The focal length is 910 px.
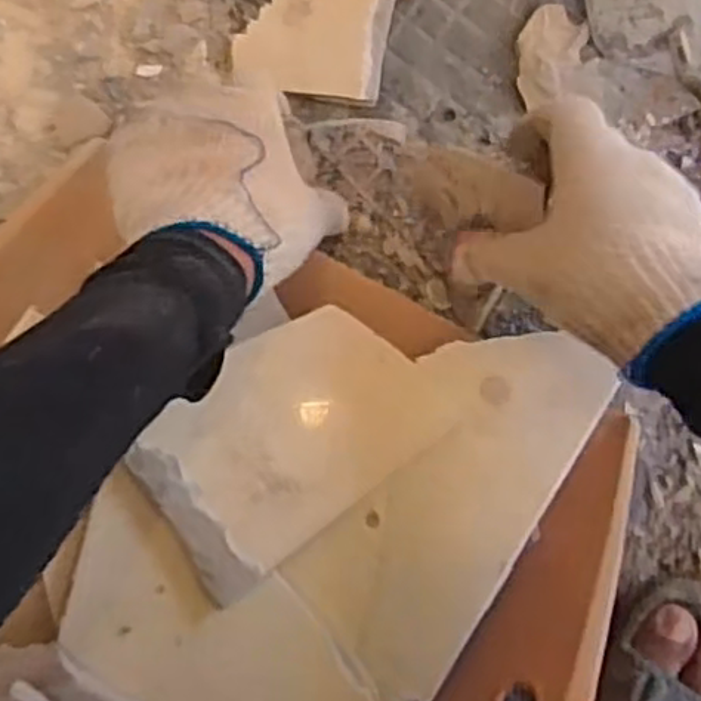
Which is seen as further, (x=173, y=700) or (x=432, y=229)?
(x=432, y=229)

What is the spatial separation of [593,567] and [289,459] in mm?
178

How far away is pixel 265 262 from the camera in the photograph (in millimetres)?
415

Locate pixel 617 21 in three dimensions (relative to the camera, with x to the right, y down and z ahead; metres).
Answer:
(0.162, -0.201, 0.531)

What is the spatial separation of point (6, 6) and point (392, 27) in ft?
0.775

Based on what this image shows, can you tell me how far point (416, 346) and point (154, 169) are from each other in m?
0.180

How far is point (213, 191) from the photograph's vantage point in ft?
1.336

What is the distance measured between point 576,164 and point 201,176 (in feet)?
0.589

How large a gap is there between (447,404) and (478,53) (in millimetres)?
215

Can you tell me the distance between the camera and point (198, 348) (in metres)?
0.374

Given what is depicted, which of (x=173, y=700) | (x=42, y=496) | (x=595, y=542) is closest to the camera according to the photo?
(x=42, y=496)

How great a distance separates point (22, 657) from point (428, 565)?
8.17 inches

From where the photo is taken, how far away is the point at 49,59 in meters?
0.526

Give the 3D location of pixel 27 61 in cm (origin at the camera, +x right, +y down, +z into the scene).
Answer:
(-19.4, -17.5, 52.5)

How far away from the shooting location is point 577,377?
530 mm

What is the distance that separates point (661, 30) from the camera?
20.84 inches

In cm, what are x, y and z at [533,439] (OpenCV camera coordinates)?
(10.3, 4.7, 52.2)

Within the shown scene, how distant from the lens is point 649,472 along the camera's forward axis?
22.23 inches

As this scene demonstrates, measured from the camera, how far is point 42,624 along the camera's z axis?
18.05 inches

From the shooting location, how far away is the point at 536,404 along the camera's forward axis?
1.715 feet

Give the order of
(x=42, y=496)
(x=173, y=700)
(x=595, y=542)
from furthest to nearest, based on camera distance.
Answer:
(x=595, y=542) → (x=173, y=700) → (x=42, y=496)

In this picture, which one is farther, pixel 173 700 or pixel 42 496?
pixel 173 700
